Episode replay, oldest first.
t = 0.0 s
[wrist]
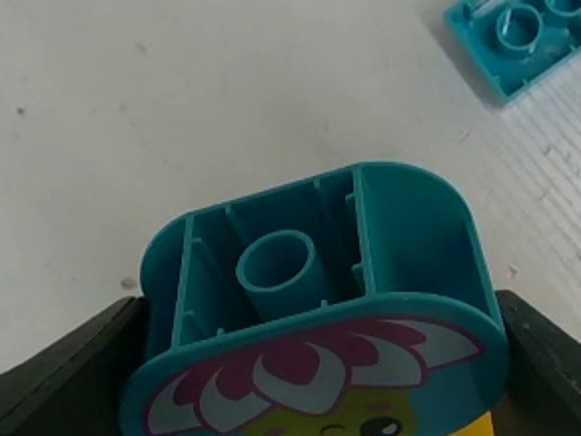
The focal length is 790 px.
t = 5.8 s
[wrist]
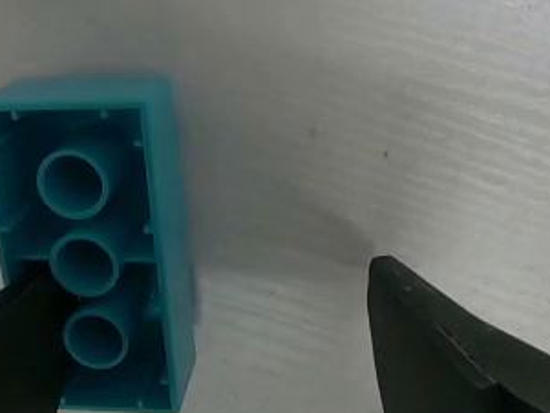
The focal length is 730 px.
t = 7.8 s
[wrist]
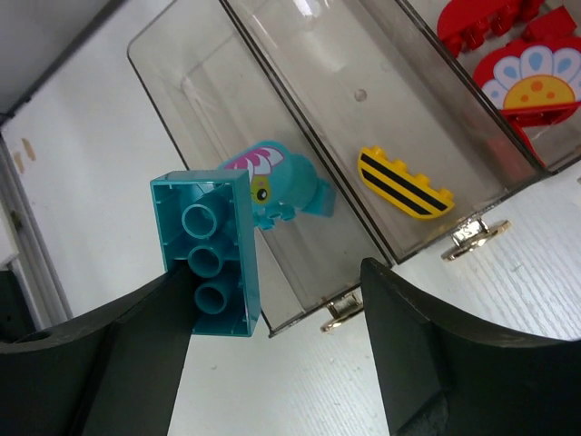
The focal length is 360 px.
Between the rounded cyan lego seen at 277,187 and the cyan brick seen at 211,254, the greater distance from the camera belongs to the rounded cyan lego.
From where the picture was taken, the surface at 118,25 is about 33.5 centimeters away.
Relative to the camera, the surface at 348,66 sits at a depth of 25.7 centimeters.
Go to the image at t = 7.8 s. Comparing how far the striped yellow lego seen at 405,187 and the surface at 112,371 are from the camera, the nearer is the surface at 112,371.
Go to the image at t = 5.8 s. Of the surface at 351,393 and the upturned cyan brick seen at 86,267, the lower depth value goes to the upturned cyan brick seen at 86,267.
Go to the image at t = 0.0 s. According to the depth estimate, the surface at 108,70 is 26.8 centimeters from the camera.
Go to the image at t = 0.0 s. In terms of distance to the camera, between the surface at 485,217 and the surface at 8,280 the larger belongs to the surface at 8,280.
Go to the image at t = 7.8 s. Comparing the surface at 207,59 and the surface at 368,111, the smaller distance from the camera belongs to the surface at 368,111.
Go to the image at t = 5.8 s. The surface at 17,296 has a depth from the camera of 11.9 centimeters.
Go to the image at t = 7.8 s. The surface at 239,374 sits 27.3 centimeters from the camera.
